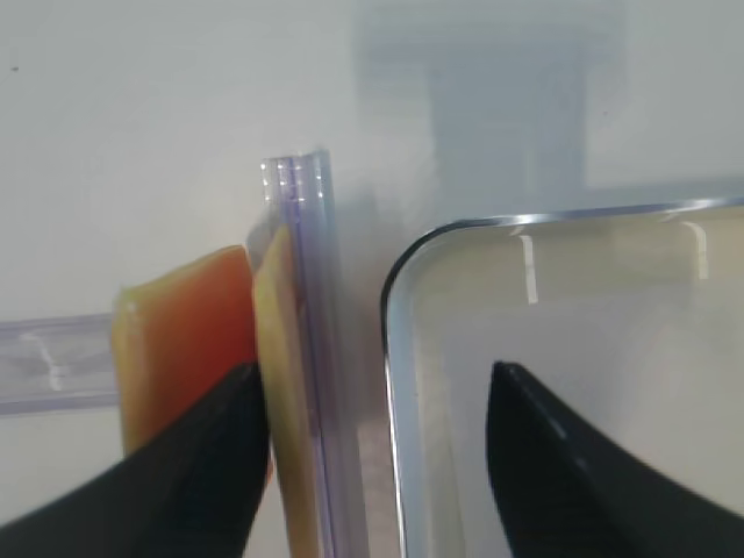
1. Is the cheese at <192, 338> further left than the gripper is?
yes
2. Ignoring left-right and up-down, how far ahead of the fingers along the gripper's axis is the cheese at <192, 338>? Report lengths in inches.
0.3
